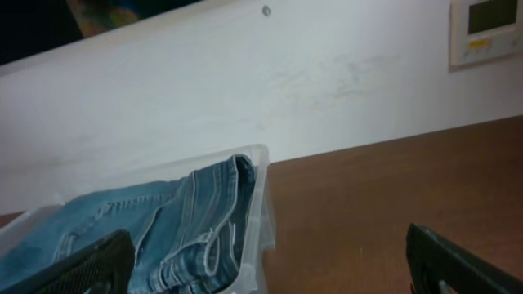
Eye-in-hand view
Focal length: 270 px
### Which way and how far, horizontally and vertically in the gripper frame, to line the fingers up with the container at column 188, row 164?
The in-plane displacement from the gripper axis to the container at column 188, row 164 amounts to 4.7 in to the left and 5.5 in down.

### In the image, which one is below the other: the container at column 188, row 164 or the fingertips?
The fingertips appear below the container at column 188, row 164 in the image.

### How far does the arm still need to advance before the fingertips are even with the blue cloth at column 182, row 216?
7.8 in more.

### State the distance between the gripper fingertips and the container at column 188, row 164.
The gap is 14.4 in.

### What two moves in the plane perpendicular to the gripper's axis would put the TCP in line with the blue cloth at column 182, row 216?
Go 3.9 in to the left and 6.0 in down.

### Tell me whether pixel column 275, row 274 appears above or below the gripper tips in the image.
In the image, pixel column 275, row 274 is below the gripper tips.

